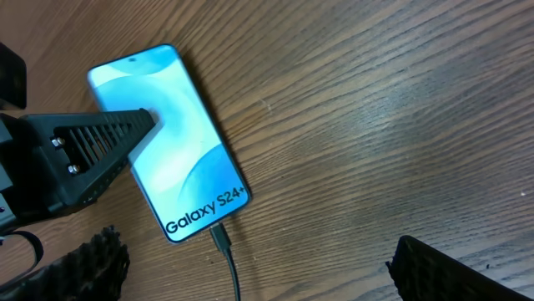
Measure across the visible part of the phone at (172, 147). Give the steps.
Actual size: about 15.5 cm
Edge pixels: (125, 57), (212, 223)
Size in the image = sqrt((212 - 125)^2 + (223 - 57)^2) = 187 px
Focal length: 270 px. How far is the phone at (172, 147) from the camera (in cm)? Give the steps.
Distance = focal length * actual size / size in the image = 270 * 15.5 / 187 = 22.4 cm
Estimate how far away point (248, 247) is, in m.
0.246
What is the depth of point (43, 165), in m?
0.175
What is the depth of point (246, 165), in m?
0.240
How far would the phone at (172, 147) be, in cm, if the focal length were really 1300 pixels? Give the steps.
Distance = focal length * actual size / size in the image = 1300 * 15.5 / 187 = 107.8 cm
